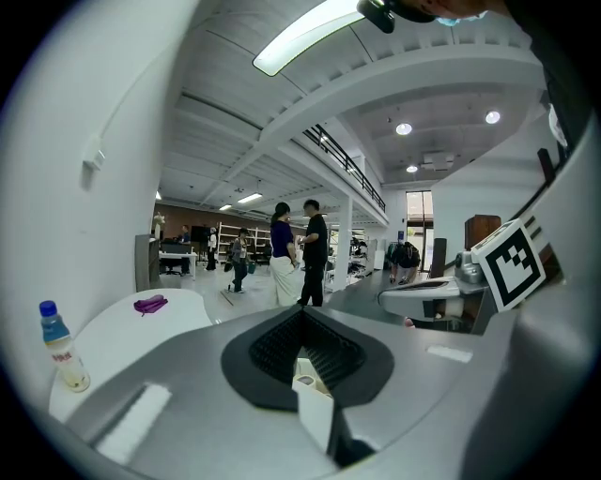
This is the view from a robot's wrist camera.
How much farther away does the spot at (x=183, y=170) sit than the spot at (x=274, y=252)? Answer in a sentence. It's 0.88 m deeper.
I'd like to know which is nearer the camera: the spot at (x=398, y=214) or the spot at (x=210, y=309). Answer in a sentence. The spot at (x=210, y=309) is the nearer one.
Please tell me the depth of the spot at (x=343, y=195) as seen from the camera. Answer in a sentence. The depth is 3.37 m.
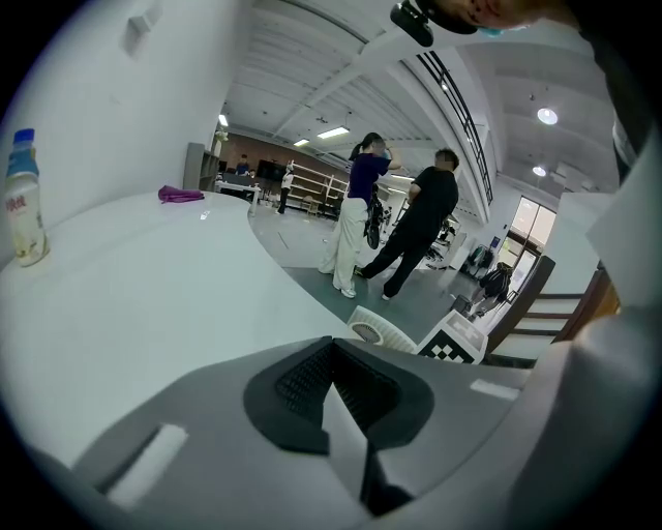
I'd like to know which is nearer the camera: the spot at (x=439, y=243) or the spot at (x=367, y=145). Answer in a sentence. The spot at (x=367, y=145) is the nearer one.
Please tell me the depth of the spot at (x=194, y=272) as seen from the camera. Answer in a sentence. The depth is 0.17 m.
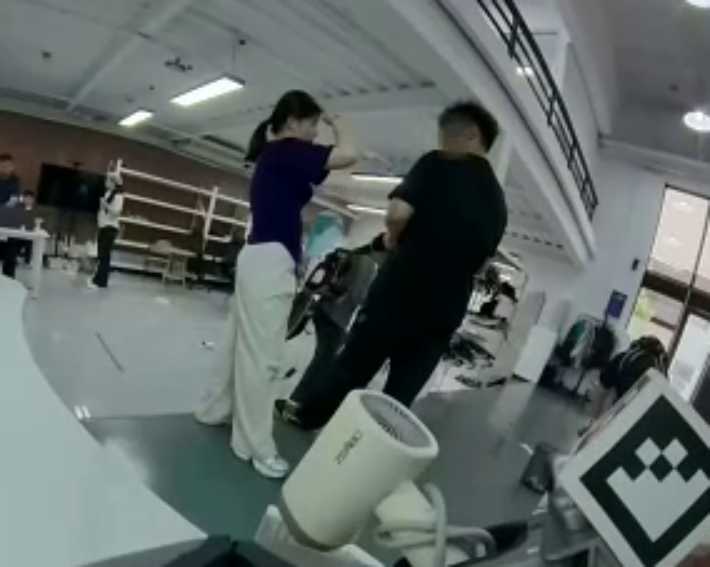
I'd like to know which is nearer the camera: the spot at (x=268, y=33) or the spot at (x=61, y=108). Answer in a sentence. The spot at (x=268, y=33) is the nearer one.
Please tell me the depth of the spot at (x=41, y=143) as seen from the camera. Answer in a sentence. The depth is 4.15 m.
